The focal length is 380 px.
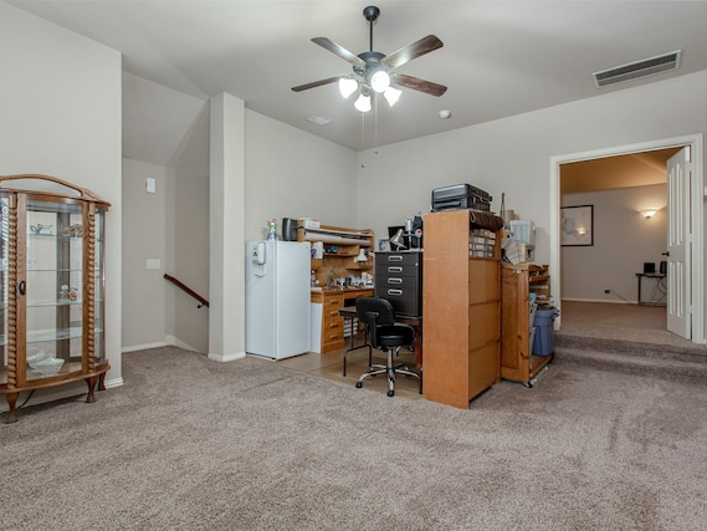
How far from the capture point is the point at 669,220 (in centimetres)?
457

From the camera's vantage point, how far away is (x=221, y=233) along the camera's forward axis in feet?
14.7

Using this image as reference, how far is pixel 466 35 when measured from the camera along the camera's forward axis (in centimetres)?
324

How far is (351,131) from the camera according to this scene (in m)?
5.67

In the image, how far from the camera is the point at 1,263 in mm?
2774

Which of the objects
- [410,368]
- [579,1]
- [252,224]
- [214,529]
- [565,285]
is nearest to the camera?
[214,529]

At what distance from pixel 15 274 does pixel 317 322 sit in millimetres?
3021

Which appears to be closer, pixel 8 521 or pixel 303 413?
pixel 8 521

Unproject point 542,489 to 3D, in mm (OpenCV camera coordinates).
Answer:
(958, 1135, 1915)

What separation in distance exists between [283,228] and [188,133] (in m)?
1.73

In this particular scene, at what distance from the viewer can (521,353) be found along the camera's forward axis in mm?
3514

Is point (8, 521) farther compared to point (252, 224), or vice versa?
point (252, 224)

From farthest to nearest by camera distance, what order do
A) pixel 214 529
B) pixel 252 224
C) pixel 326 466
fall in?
pixel 252 224 → pixel 326 466 → pixel 214 529

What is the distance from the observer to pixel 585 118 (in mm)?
4506

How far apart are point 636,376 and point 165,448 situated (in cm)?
418

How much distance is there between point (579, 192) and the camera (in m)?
8.79

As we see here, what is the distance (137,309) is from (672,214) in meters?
6.83

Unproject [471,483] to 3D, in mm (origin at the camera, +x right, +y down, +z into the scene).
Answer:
(616, 1135, 1972)

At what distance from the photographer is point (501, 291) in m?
3.61

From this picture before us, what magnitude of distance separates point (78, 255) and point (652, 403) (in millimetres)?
4832

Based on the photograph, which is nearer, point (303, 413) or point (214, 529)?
point (214, 529)

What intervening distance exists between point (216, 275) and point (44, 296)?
5.63 ft

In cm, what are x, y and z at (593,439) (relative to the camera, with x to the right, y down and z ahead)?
(156, 113, 245)
